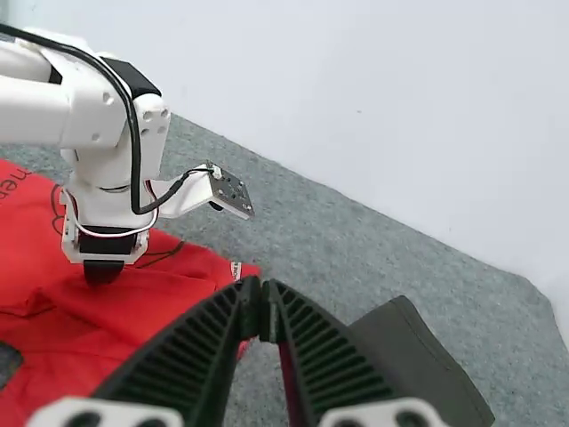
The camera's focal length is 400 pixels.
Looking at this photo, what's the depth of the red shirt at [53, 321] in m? 0.299 metres from the camera.
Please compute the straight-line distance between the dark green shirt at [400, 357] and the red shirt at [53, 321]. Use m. Just about 0.307 metres.
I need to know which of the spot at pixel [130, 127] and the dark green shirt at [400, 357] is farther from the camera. Probably the dark green shirt at [400, 357].
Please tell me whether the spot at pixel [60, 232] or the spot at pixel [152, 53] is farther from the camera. The spot at pixel [152, 53] is the more distant one.
